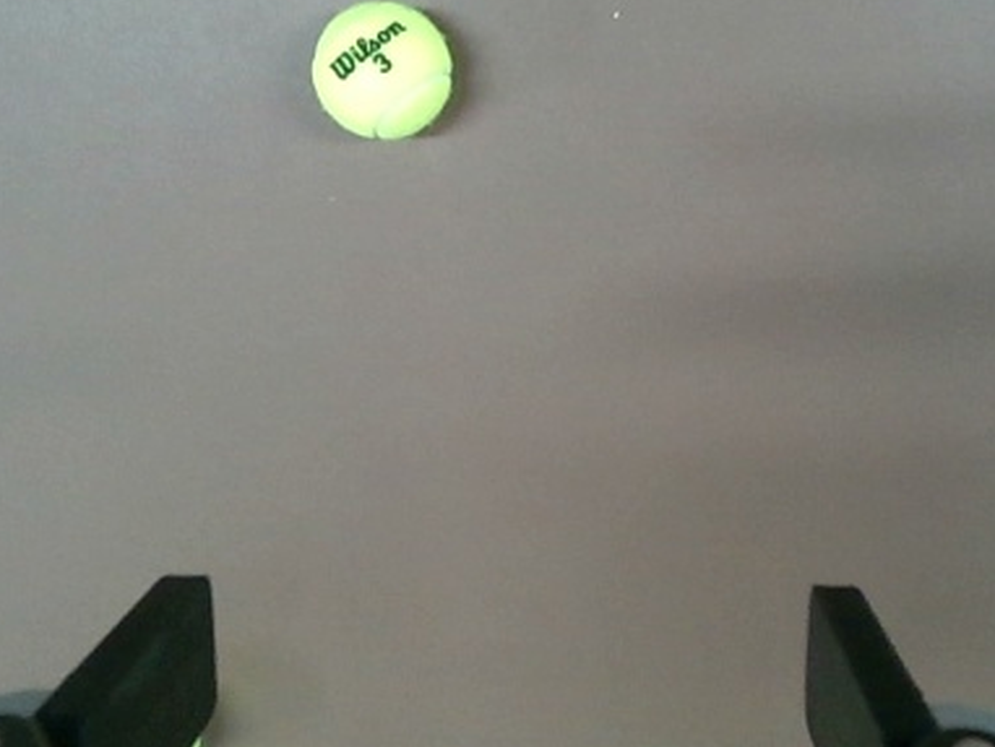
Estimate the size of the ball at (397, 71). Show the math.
True span ~ 6.7 cm
Edge pixels: (313, 71), (451, 71)
Span in pixels = 451 - 313 = 138 px
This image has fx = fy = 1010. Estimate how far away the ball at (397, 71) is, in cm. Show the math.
Depth = focal length * true span / span in pixels = 1010 * 6.7 / 138 = 49.0 cm
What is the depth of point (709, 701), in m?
0.621
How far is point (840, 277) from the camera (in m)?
0.565
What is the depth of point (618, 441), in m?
0.585
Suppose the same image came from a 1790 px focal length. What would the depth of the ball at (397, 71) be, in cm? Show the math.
Depth = focal length * true span / span in pixels = 1790 * 6.7 / 138 = 86.9 cm
